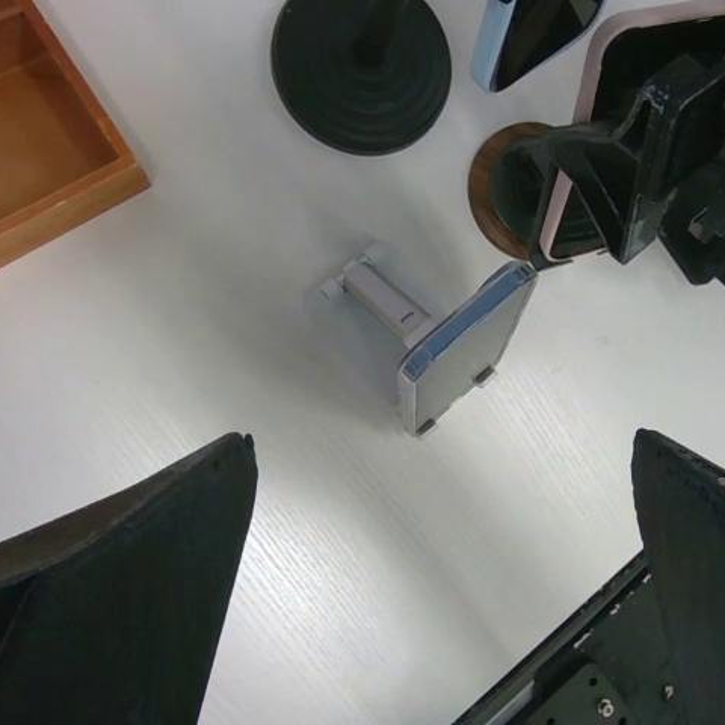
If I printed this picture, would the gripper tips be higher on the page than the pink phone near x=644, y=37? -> No.
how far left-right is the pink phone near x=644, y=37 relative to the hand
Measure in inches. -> It comes to 3.5 in to the right.
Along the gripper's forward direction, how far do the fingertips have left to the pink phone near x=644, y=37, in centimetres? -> 20.5 cm from the fingertips.
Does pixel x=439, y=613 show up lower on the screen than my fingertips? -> Yes.
